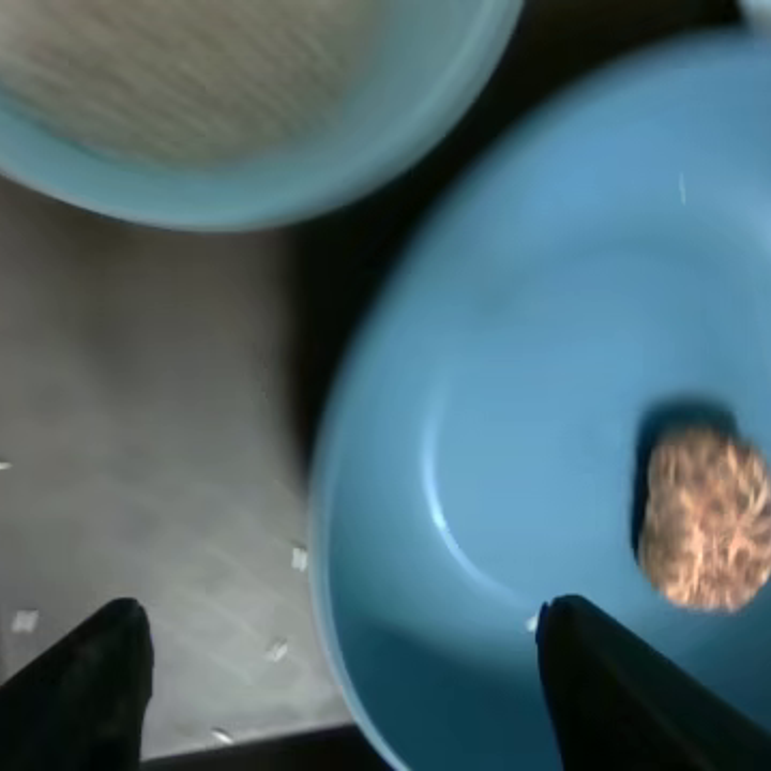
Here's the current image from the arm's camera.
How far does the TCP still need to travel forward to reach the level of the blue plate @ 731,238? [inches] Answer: 4.6 in
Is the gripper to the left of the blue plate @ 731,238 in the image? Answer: yep
